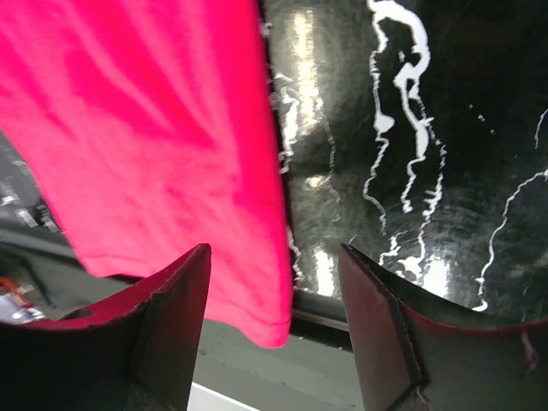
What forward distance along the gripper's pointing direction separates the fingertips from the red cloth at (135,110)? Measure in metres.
0.069 m
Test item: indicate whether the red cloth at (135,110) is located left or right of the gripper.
left
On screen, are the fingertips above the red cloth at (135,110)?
no
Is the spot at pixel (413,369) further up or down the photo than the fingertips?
down
